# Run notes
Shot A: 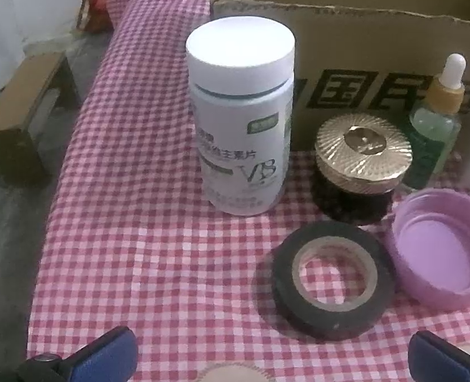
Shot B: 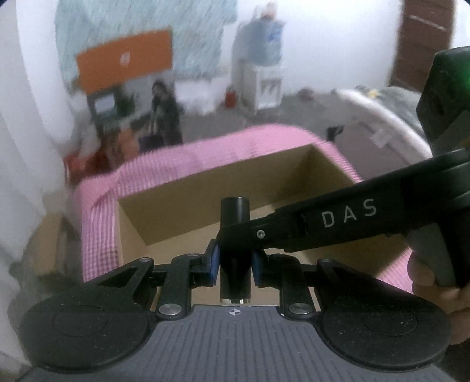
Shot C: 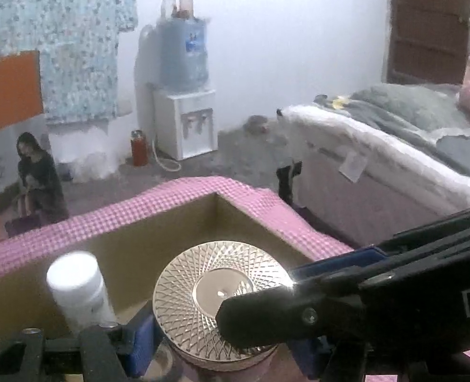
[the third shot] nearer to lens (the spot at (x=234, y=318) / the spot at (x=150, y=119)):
The spot at (x=234, y=318).
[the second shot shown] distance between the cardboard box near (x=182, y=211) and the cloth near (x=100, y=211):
19.1 cm.
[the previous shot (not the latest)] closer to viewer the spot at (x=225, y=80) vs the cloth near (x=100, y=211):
The cloth near (x=100, y=211).
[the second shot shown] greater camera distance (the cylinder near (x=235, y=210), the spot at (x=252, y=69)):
The spot at (x=252, y=69).
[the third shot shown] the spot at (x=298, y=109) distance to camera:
84.2 cm.
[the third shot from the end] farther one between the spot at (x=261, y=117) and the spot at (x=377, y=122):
The spot at (x=377, y=122).
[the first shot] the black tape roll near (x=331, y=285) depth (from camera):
22.2 cm.
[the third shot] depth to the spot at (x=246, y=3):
189.7 cm.
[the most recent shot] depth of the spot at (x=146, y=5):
160.3 cm.
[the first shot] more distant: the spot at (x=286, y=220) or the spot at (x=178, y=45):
The spot at (x=178, y=45).
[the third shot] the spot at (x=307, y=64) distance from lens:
232.8 cm.
